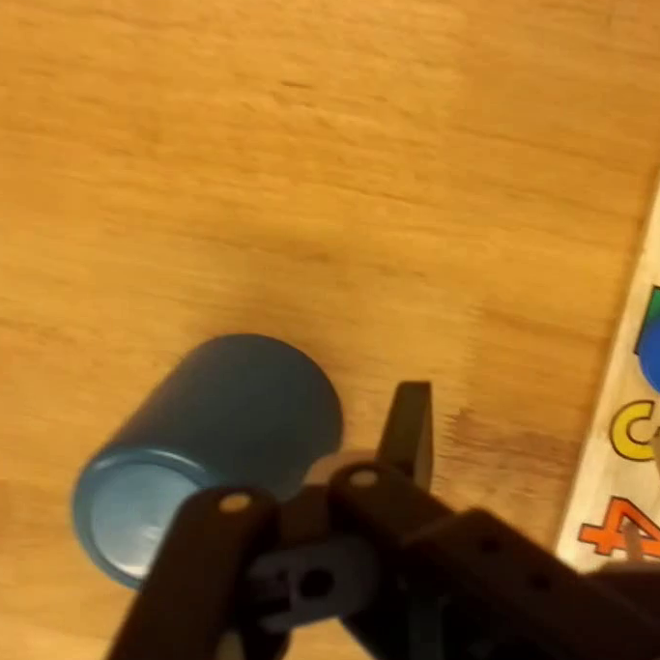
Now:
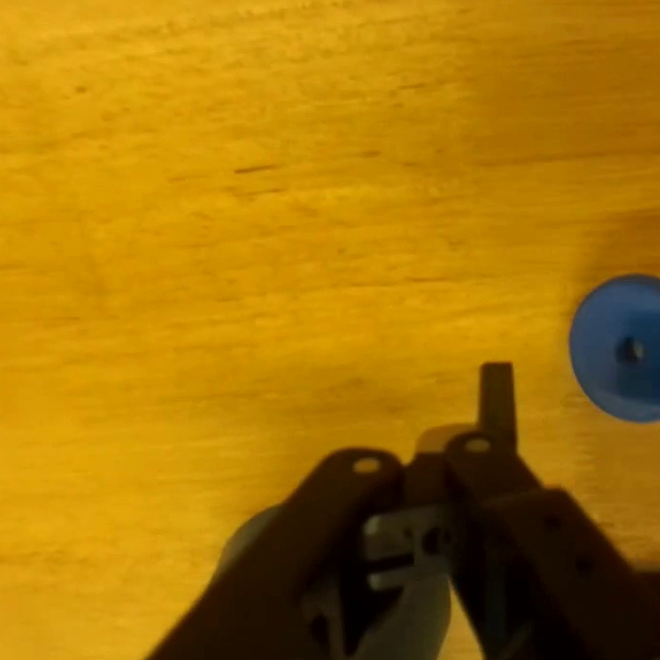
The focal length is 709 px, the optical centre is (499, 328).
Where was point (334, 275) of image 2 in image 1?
[329, 176]
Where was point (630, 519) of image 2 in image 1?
[489, 412]
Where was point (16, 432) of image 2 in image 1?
[52, 225]
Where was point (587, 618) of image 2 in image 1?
on the gripper
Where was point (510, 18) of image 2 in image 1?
[499, 38]
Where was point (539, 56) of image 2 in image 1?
[511, 68]
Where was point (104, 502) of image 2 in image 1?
[102, 298]
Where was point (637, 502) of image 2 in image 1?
[497, 400]
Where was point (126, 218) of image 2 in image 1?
[191, 92]
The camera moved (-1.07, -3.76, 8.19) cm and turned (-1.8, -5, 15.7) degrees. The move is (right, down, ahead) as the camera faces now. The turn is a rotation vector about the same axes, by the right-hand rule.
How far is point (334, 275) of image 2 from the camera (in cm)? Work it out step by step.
Same point in image 1: (329, 176)
Lens distortion: small
Without the rotation = (329, 176) rotated by (1.8, 5, -15.7) degrees = (355, 199)
Shift in y = 199 - 275 = -76 px
Pixels from centre = 199 - 328 = -129 px
Depth = (focal length * move down - pixels from centre * move ahead) / shift = (709 * (-3.76) - (-129) * 8.19) / (-76) = (-2665.84 - (-1056.51)) / (-76) = -1609.33 / (-76) = 21.2 cm
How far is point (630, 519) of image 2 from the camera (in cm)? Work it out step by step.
Same point in image 1: (489, 412)
Lens distortion: small
Without the rotation = (489, 412) rotated by (1.8, 5, -15.7) degrees = (570, 381)
Shift in y = 381 - 519 = -138 px
Pixels from centre = 381 - 328 = 53 px
Depth = (focal length * move down - pixels from centre * move ahead) / shift = (709 * (-3.76) - 53 * 8.19) / (-138) = (-2665.84 - 434.07) / (-138) = -3099.91 / (-138) = 22.5 cm
